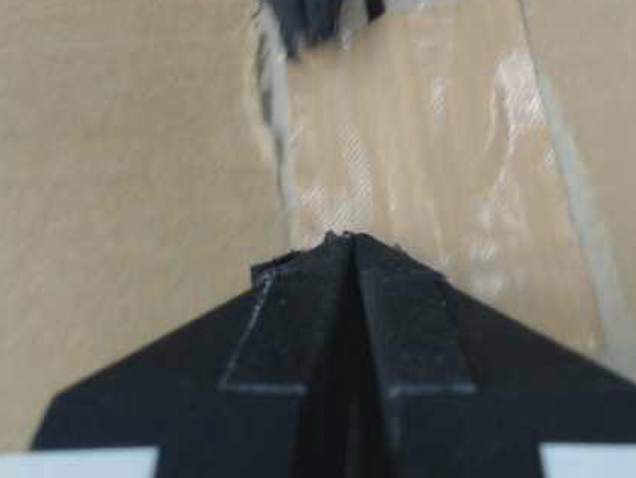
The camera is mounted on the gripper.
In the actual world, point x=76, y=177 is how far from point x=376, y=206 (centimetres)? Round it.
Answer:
6 cm
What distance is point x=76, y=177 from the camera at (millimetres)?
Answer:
189 mm
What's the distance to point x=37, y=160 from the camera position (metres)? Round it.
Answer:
0.19 m
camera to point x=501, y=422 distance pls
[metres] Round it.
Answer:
0.09 m
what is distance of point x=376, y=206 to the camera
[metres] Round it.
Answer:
0.17 m
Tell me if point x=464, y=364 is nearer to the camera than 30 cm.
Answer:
yes
